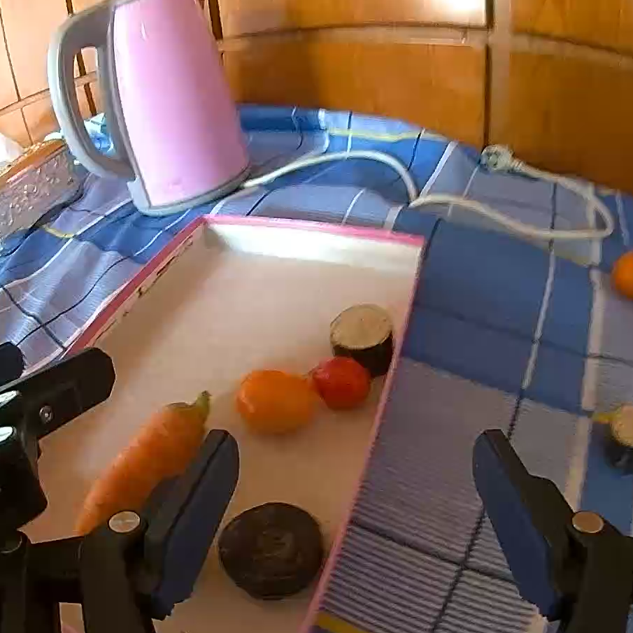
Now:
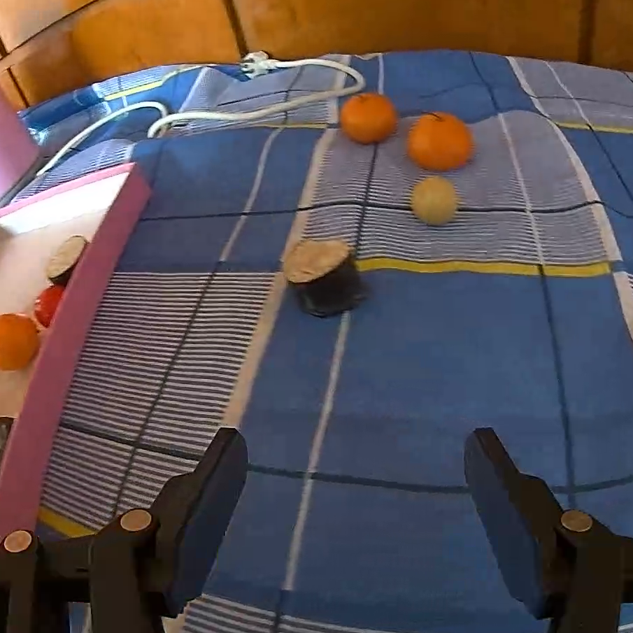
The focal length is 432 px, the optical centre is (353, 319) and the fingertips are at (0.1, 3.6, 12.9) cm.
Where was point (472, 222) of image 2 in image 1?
out of view
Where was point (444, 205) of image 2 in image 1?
out of view
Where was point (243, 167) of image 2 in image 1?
[522, 285]
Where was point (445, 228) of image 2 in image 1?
out of view
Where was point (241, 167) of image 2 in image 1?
[520, 284]
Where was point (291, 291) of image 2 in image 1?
[597, 441]
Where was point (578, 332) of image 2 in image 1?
out of view
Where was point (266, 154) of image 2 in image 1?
[550, 282]
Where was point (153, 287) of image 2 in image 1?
[449, 391]
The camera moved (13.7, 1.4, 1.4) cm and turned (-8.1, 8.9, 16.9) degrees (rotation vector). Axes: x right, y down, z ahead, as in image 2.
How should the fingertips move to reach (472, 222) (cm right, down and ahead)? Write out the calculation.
In image 1: out of view, so can't triangulate
Depth by eye ~ 22.3 cm
Right of the camera ~ 6.4 cm
Down from the camera ~ -5.3 cm
Offset = (right, down, depth) - fingertips = (6.4, -5.3, 22.3) - (0.1, 3.6, 12.9) = (6.3, -8.9, 9.4) cm
Would closing now pinch that exact spot? no
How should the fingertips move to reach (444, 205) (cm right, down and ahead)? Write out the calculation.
In image 1: out of view, so can't triangulate
Depth by eye ~ 21.6 cm
Right of the camera ~ 4.7 cm
Down from the camera ~ -5.9 cm
Offset = (right, down, depth) - fingertips = (4.7, -5.9, 21.6) - (0.1, 3.6, 12.9) = (4.6, -9.5, 8.7) cm
Would closing now pinch that exact spot? no
